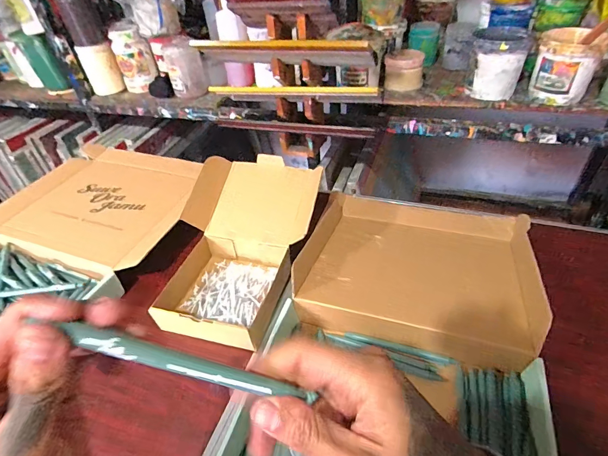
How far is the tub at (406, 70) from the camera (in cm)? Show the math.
Endpoints: (404, 48), (404, 92)
Actual span ≈ 11.0 cm
Span in pixels = 92 - 48 = 44 px
Focal length ≈ 360 px
Distance from the camera = focal length * actual span / span in pixels = 360 * 11.0 / 44 = 90.0 cm
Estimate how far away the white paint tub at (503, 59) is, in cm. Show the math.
Endpoints: (499, 26), (499, 101)
Actual span ≈ 17.2 cm
Span in pixels = 101 - 26 = 75 px
Distance from the camera = focal length * actual span / span in pixels = 360 * 17.2 / 75 = 82.6 cm
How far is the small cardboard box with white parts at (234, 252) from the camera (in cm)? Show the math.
Endpoints: (269, 155), (203, 339)
Actual span ≈ 32.1 cm
Span in pixels = sqrt((269 - 203)^2 + (339 - 155)^2) = 195 px
Distance from the camera = focal length * actual span / span in pixels = 360 * 32.1 / 195 = 59.3 cm
